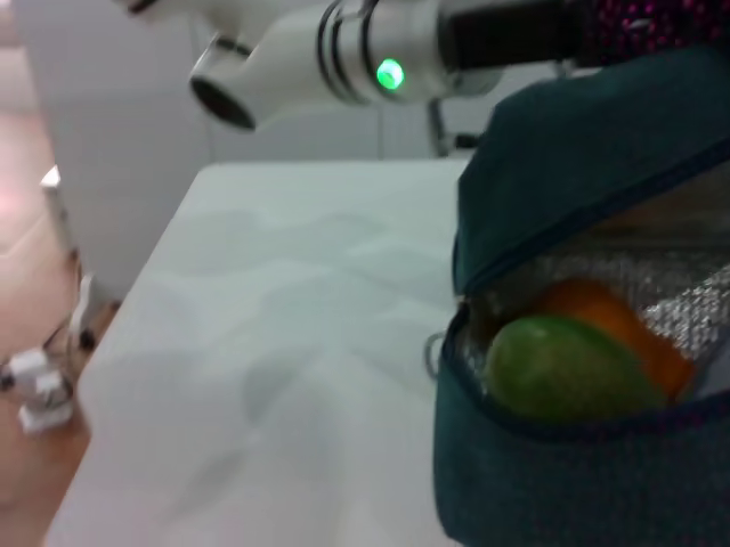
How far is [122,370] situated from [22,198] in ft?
7.129

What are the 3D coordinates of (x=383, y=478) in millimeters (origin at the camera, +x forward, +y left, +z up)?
(332, -5, -97)

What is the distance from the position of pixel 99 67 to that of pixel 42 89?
0.138 m

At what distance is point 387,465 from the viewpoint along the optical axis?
1.114ft

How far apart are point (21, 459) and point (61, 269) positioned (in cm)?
72.8

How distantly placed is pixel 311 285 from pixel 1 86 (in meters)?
3.589

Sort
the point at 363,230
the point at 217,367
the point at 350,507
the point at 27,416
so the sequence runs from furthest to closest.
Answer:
the point at 27,416
the point at 363,230
the point at 217,367
the point at 350,507

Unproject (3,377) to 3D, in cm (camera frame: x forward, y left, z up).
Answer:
(136.9, 72.4, -19.8)

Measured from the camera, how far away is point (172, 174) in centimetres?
149.1

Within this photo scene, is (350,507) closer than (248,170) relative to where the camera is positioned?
Yes

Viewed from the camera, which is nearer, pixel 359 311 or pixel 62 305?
pixel 359 311

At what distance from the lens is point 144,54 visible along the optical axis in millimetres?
1357

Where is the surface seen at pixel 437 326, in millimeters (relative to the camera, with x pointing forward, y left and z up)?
(454, -43, -33)

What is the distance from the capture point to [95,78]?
1395 mm

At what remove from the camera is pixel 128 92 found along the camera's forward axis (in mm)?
1404

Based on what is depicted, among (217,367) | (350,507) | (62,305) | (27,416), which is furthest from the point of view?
(62,305)

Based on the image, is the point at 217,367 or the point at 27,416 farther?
the point at 27,416

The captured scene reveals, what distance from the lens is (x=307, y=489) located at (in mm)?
324

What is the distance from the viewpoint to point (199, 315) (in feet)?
1.489

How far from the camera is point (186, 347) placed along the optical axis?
42.2 centimetres

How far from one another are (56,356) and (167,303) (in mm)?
1244

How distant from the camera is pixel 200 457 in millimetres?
341

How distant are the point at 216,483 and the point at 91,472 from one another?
0.197 ft
